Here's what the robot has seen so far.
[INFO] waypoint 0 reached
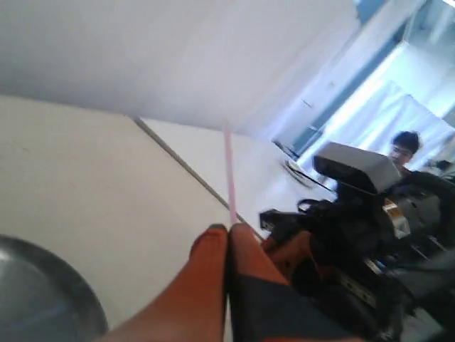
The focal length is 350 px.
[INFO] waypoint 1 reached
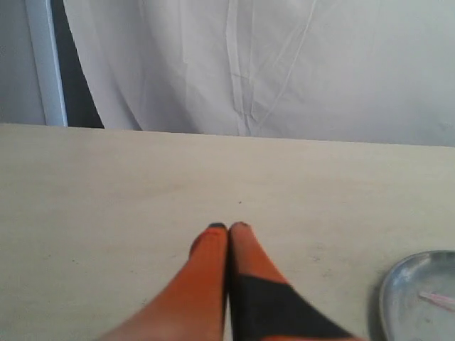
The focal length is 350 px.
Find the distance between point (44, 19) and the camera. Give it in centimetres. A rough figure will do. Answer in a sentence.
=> It's roughly 87 cm from the lens.
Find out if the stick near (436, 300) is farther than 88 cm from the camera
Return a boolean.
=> false
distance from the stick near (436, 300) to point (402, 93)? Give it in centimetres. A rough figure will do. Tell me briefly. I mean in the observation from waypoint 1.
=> Just about 53 cm.
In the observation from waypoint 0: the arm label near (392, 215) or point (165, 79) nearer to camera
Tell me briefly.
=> The arm label near (392, 215).
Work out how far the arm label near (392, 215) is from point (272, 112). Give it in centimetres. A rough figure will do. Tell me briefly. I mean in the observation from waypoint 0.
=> 170 cm
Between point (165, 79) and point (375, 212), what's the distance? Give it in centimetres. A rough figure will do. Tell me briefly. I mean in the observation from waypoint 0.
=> Around 94 cm.
